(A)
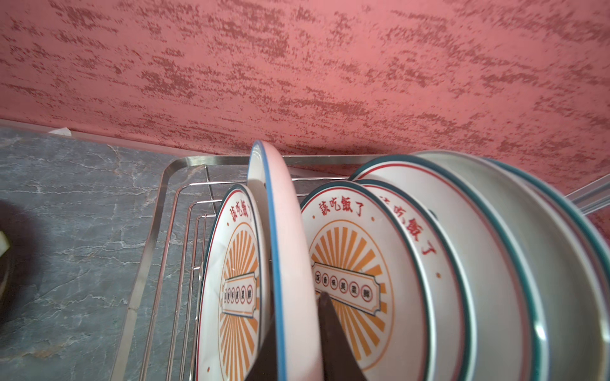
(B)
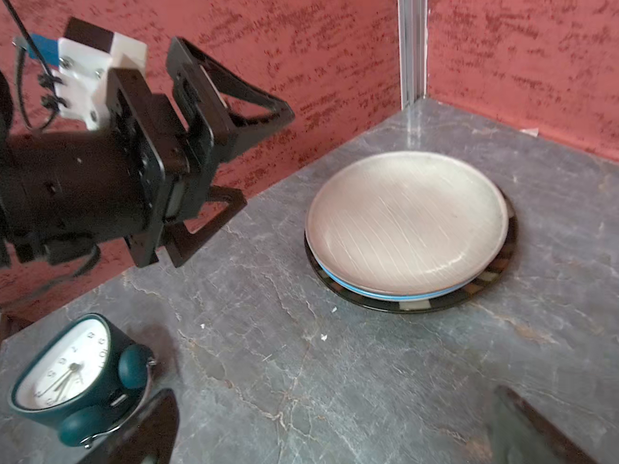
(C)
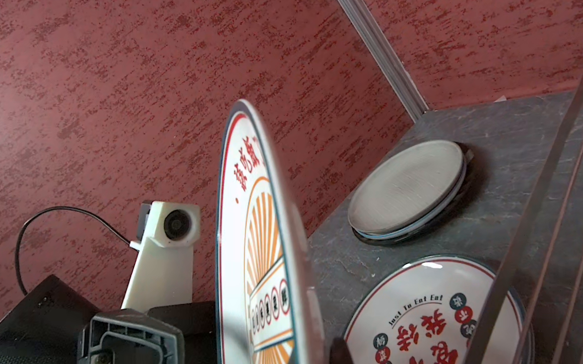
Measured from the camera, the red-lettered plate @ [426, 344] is 32.6 cm away.
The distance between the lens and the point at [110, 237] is 66.7 cm.
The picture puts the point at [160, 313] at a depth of 23.8 cm.
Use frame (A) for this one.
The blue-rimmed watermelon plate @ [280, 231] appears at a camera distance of 7.8 cm.
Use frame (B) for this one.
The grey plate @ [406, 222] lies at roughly 35.1 cm from the camera.
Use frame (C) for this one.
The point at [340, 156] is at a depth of 79.8 cm.
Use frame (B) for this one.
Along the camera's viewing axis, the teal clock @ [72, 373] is 29.3 cm out.
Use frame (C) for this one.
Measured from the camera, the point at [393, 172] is 60.3 cm away.
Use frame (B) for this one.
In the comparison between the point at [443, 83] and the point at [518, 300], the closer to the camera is the point at [518, 300].
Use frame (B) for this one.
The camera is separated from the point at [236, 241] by 43.1 cm.
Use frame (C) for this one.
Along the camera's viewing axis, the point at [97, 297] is 67.0 cm out.
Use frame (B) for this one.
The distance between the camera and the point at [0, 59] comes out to 33.1 cm.
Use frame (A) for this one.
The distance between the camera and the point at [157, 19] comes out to 23.7 cm.
